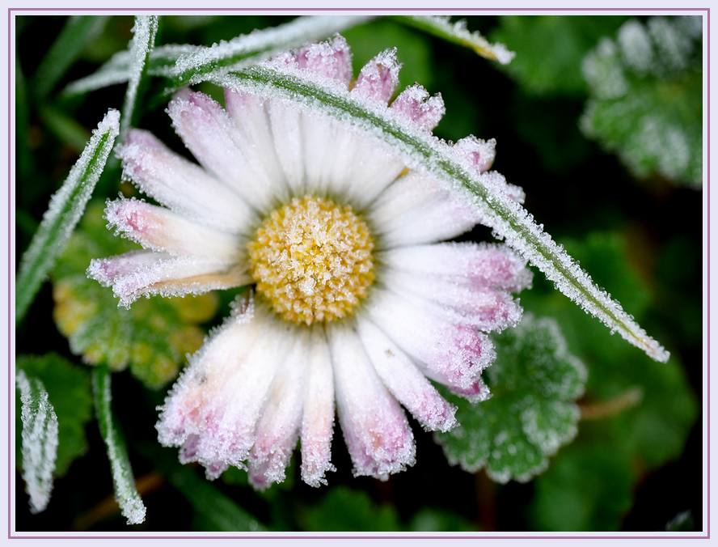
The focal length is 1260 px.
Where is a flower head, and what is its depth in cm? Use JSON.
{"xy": [311, 276], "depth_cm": 6.9}
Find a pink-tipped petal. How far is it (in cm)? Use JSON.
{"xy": [224, 392], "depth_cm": 6.7}
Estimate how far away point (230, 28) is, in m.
0.085
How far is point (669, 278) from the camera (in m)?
0.100
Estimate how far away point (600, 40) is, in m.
0.091
